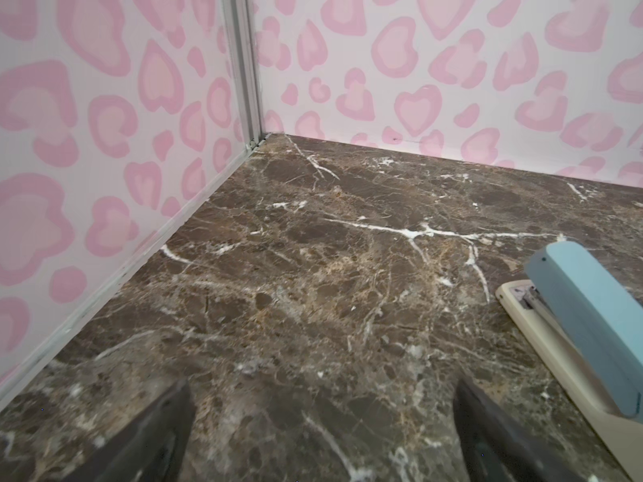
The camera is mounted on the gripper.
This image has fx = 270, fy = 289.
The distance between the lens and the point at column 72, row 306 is 277 mm.
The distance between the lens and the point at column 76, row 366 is 199 mm.
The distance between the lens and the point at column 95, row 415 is 177 mm.
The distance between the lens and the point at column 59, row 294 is 264 mm.
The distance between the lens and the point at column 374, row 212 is 339 mm.
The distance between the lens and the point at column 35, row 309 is 247 mm.
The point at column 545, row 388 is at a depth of 194 mm.
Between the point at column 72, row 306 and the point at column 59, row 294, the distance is 20 mm.
